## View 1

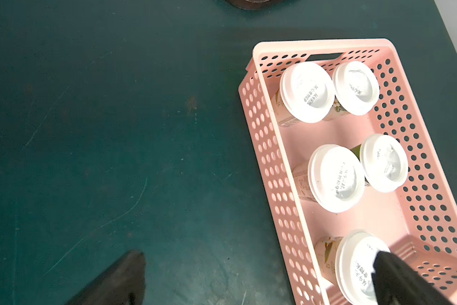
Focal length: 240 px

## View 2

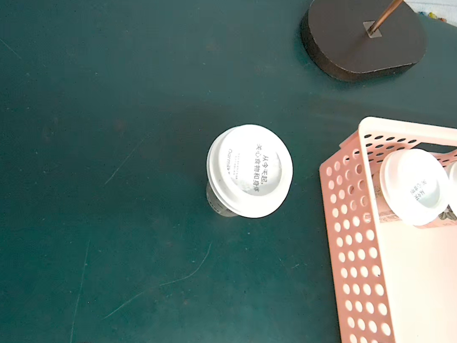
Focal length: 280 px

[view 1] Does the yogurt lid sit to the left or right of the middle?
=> right
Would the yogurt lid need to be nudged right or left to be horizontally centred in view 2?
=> left
